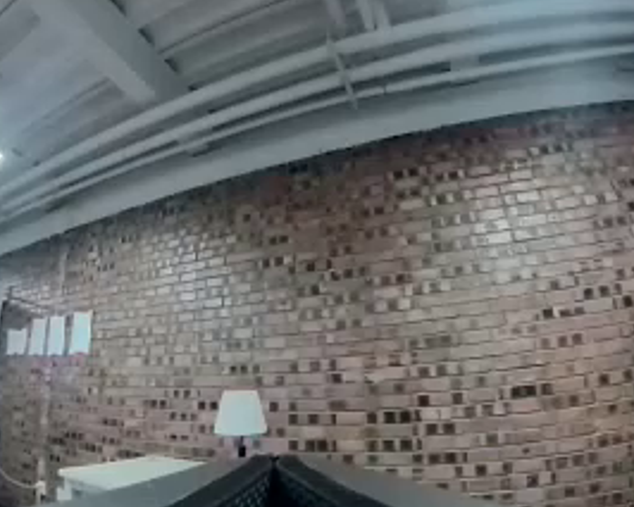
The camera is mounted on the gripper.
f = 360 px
- What is the distance between the camera and the point at (x=537, y=3)?
- Approximately 4.5 ft.
- How far apart, point to point, are the point at (x=218, y=203) and the point at (x=544, y=70)?
- Approximately 6.8 ft.
- Check whether the distance from the camera to the point at (x=117, y=329) exceeds 20 ft. (yes/no)
- No.
- 10 ft: is the point at (x=427, y=196) farther than that from the camera? (yes/no)
- No.
- How much distance separates the camera from the point at (x=218, y=203)?
- Approximately 7.0 ft.
- How far from the camera would you say the point at (x=544, y=70) is?
- Approximately 6.0 ft.
- What's the straight distance from the point at (x=225, y=336) over to the point at (x=237, y=174)?
- Approximately 3.2 ft.
